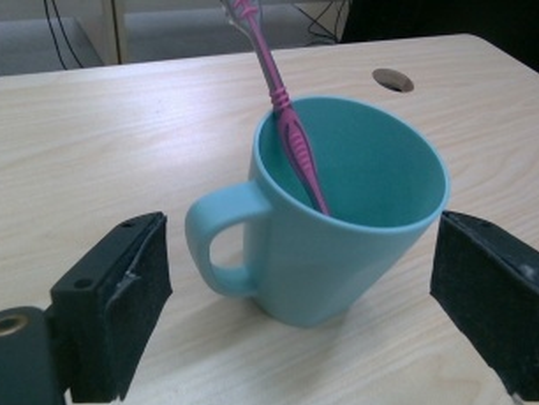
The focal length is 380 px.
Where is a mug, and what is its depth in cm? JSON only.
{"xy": [349, 238], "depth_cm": 14.2}
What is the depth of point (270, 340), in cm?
20.9
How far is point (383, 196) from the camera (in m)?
0.21
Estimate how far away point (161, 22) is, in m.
1.76
